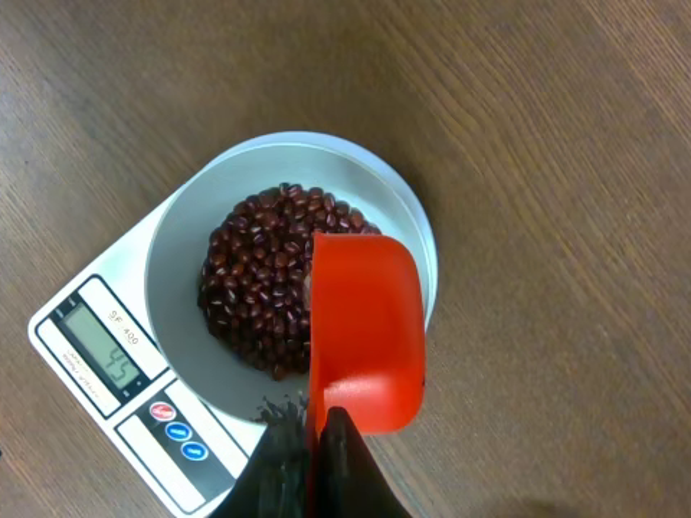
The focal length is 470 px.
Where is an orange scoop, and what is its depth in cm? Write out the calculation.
Pixel: (367, 301)
Edges: (311, 333), (424, 336)
Span in pixels = sqrt((424 - 311)^2 + (336 - 333)^2) = 113 px
Real span: about 2.6 cm
Distance = focal length * real span / span in pixels = 470 * 2.6 / 113 = 10.8 cm
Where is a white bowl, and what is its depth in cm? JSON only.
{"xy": [297, 157], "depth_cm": 20.4}
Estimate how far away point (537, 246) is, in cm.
27.7
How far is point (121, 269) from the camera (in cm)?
25.8
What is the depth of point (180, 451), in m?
0.266
